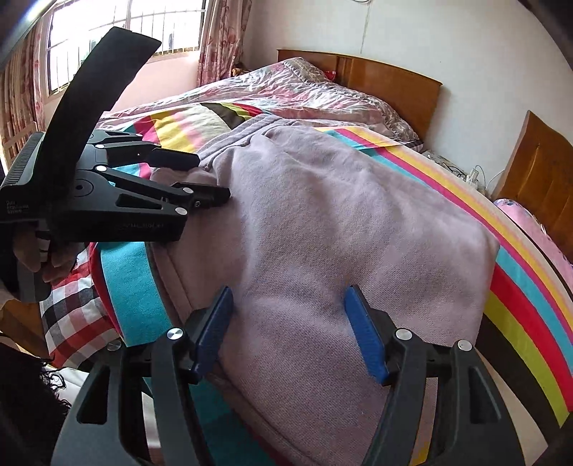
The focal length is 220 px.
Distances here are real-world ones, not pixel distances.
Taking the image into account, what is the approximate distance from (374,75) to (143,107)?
5.124 feet

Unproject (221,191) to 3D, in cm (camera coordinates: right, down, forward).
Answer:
(-4.9, -3.4, 15.6)

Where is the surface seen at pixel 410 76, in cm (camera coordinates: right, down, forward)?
(80.0, -105.3, 99.6)

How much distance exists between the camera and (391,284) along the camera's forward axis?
0.11 meters

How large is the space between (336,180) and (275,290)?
10.4 cm

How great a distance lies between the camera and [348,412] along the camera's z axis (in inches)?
2.82

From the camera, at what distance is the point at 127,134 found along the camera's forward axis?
142 millimetres

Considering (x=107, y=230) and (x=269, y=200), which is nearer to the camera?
(x=107, y=230)

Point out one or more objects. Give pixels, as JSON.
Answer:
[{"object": "window", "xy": [170, 27]}]

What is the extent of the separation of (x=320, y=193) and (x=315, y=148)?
6.9 centimetres

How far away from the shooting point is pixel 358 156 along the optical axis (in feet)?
0.65

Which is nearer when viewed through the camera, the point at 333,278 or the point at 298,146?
the point at 333,278

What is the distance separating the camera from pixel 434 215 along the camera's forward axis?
0.548ft

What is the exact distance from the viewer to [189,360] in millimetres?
63

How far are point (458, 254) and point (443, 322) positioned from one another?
0.201 feet

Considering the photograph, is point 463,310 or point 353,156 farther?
point 353,156

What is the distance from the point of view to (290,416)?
7.2 centimetres

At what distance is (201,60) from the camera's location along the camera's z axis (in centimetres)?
147.2
